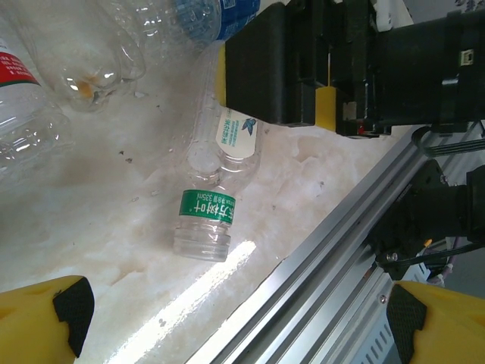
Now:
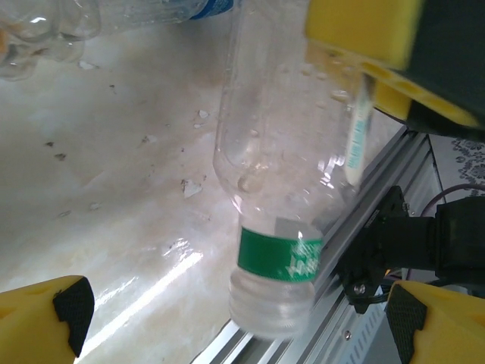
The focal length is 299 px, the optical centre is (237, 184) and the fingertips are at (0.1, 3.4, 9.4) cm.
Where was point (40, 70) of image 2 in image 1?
[111, 104]
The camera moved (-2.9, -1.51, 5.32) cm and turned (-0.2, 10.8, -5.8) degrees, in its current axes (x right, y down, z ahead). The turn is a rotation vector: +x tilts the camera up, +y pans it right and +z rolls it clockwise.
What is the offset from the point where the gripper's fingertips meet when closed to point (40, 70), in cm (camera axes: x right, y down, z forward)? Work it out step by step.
Match in image 1: (111, 104)
Lens distortion: small
Corrected for the turn = (111, 104) rotated by (0.2, -10.8, 5.8) degrees = (48, 78)
Shift in x = 48 - 40 = 8 px, too small to triangulate
Depth: about 15.4 cm
Right of the camera: about -10.3 cm
Down from the camera: about -5.9 cm
Offset = (right, down, depth) - fingertips = (-10.3, -5.9, 15.4) - (0.1, 3.4, 9.4) = (-10.4, -9.3, 6.0) cm
If I closed now, would that point be between the fingertips? no
